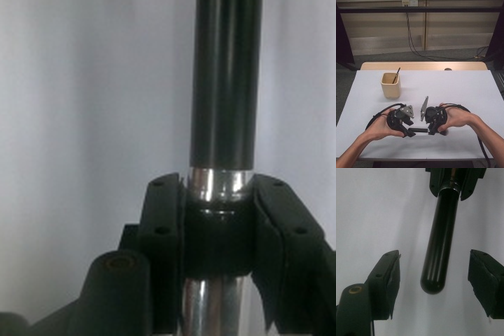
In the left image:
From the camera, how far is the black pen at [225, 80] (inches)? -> Roughly 3.1 in.
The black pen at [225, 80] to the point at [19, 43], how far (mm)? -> ~107 mm
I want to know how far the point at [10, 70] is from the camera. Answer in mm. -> Roughly 153 mm from the viewpoint.
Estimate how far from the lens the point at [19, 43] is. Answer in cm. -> Estimated at 15.2 cm.
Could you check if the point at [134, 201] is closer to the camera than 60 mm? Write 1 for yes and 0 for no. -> 0
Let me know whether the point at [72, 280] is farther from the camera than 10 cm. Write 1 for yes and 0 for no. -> 1
